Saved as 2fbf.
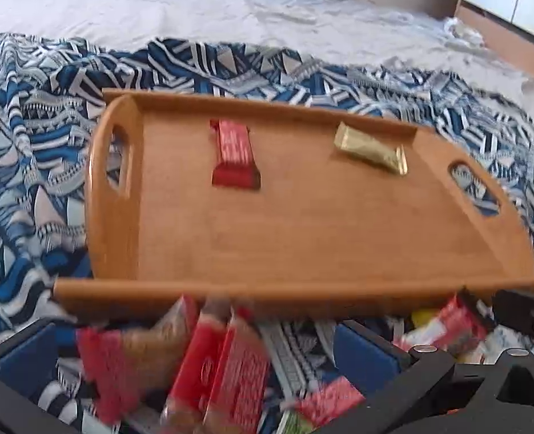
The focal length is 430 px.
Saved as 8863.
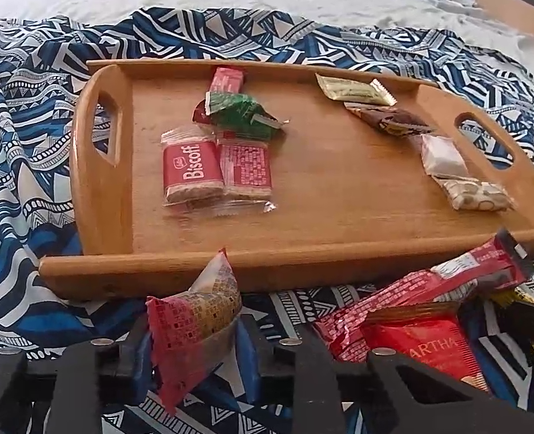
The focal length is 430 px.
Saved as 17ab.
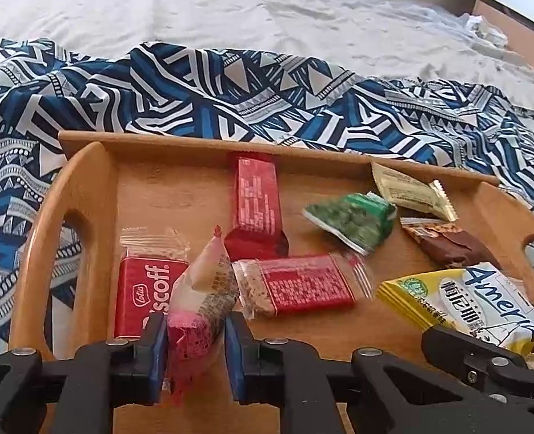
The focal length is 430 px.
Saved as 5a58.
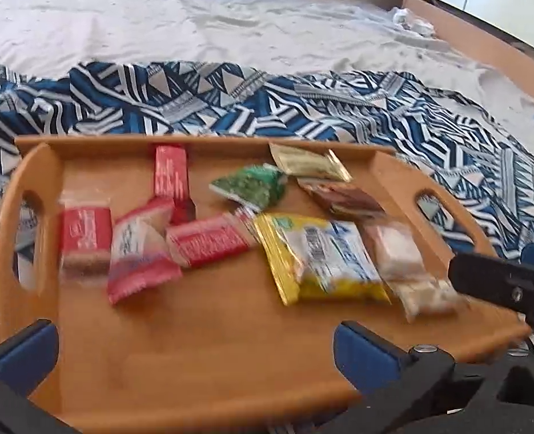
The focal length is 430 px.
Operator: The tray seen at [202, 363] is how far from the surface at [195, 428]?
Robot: roughly 48 mm
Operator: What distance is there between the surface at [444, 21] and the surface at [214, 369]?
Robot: roughly 1515 mm
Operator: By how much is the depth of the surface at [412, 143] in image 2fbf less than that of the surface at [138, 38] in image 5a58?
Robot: 170 mm
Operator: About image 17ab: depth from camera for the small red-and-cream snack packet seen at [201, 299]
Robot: roughly 138 mm
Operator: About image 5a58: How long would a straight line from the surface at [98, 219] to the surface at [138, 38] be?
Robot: roughly 487 mm
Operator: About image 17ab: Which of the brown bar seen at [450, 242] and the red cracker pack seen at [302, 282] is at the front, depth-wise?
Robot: the red cracker pack
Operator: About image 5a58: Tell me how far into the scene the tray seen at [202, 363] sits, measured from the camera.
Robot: roughly 217 mm
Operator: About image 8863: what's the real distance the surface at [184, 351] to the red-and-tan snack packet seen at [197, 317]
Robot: roughly 12 mm
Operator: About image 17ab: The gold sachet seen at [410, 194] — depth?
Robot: roughly 304 mm
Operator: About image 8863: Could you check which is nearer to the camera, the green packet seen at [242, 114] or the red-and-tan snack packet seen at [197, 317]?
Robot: the red-and-tan snack packet
